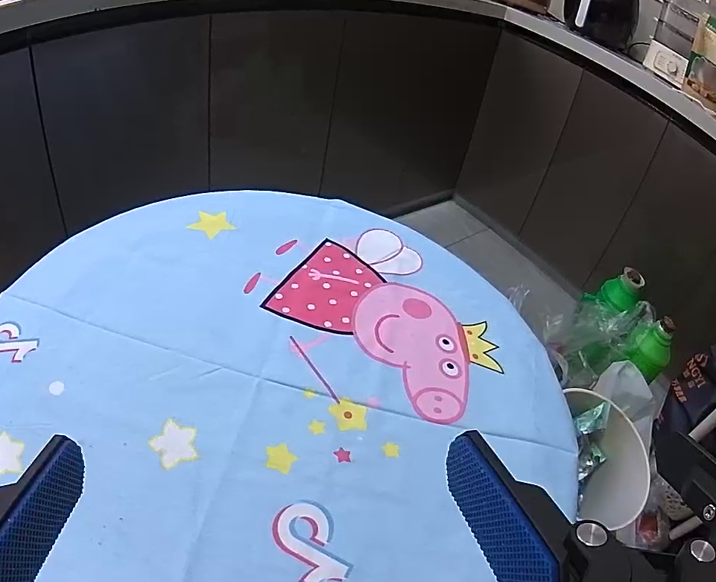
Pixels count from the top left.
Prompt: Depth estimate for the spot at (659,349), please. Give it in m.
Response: 0.919 m.

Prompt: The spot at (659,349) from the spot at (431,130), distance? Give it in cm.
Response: 93.9 cm.

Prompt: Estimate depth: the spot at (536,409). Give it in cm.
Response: 39.1 cm.

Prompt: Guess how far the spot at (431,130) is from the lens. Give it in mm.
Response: 1413 mm.

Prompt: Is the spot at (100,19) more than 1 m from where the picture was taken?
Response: No.

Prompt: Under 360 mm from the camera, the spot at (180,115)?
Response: No.

